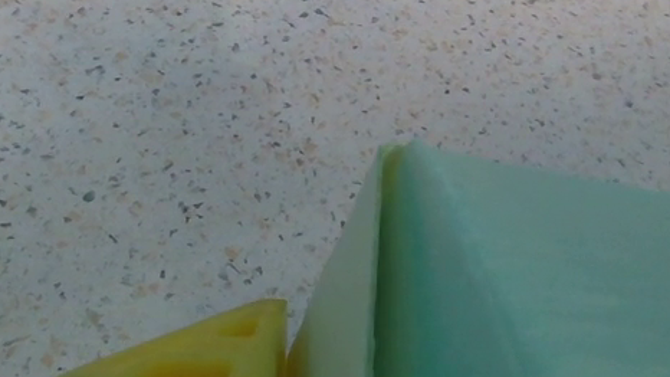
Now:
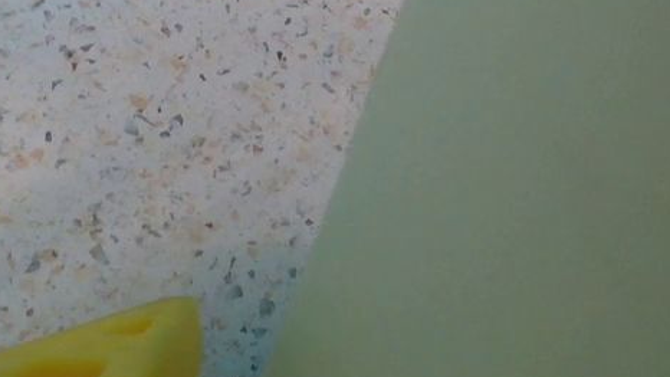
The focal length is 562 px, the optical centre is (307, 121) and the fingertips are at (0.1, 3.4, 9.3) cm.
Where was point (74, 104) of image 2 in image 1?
[183, 250]
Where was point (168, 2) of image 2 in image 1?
[262, 173]
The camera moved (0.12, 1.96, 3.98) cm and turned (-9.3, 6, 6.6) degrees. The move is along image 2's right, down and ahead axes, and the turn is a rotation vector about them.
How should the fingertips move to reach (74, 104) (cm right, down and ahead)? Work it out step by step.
In image 1: (183, 250)
Lens distortion: small
With the camera's turn undone = (183, 250) rotated by (9.3, -6, -6.6) degrees = (134, 176)
Shift in y = 176 - 104 = 72 px
Pixels from centre = 176 - 121 = 55 px
Depth = (focal length * move down - pixels from centre * move ahead) / shift = (562 * 1.96 - 55 * 3.98) / 72 = (1101.52 - 218.9) / 72 = 882.62 / 72 = 12.3 cm
Right of the camera = (x - centre x) * depth / focal length = (74 - 307) * 12.3 / 562 = -5.1 cm
Down from the camera = (y - centre y) * depth / focal length = (104 - 121) * 12.3 / 562 = -0.4 cm
Offset = (right, down, depth) - fingertips = (-5.1, -0.4, 12.3) - (0.1, 3.4, 9.3) = (-5.2, -3.8, 3.0) cm
Between the fingers? no
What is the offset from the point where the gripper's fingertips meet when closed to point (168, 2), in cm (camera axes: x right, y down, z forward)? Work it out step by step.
In image 1: (262, 173)
Lens distortion: small
With the camera's turn undone = (262, 173) rotated by (9.3, -6, -6.6) degrees = (203, 90)
Shift in y = 90 - 2 = 88 px
Pixels from centre = 90 - 121 = -31 px
Depth = (focal length * move down - pixels from centre * move ahead) / shift = (562 * 1.96 - (-31) * 3.98) / 88 = (1101.52 - (-123.38)) / 88 = 1224.9 / 88 = 13.9 cm
Right of the camera = (x - centre x) * depth / focal length = (168 - 307) * 13.9 / 562 = -3.4 cm
Down from the camera = (y - centre y) * depth / focal length = (2 - 121) * 13.9 / 562 = -2.9 cm
Offset = (right, down, depth) - fingertips = (-3.4, -2.9, 13.9) - (0.1, 3.4, 9.3) = (-3.5, -6.3, 4.6) cm
Between the fingers? no
